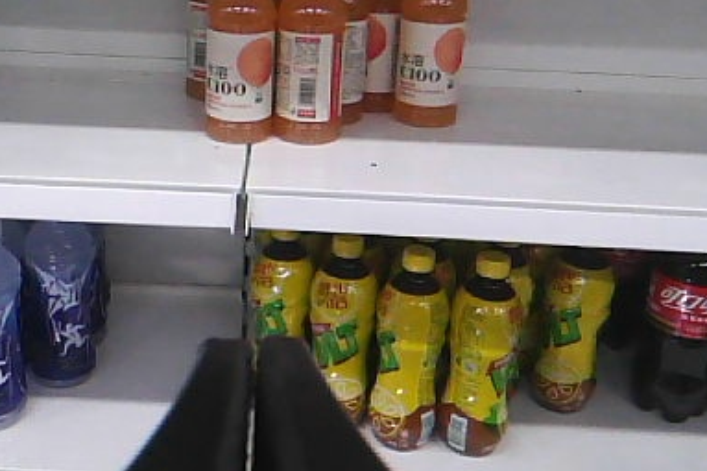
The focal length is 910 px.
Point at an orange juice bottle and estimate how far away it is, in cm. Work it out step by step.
Position in the image: (434, 6)
Edges: (403, 19), (463, 25)
Size in pixels = sqrt((463 - 403)^2 + (25 - 19)^2) = 60 px
Real size: about 5.7 cm
Distance from the camera = focal length * real size / size in pixels = 910 * 5.7 / 60 = 86.5 cm
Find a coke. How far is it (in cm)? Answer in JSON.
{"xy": [693, 287], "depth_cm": 90.1}
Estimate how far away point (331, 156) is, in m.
0.821
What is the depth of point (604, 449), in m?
0.915
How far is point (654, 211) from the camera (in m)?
0.732
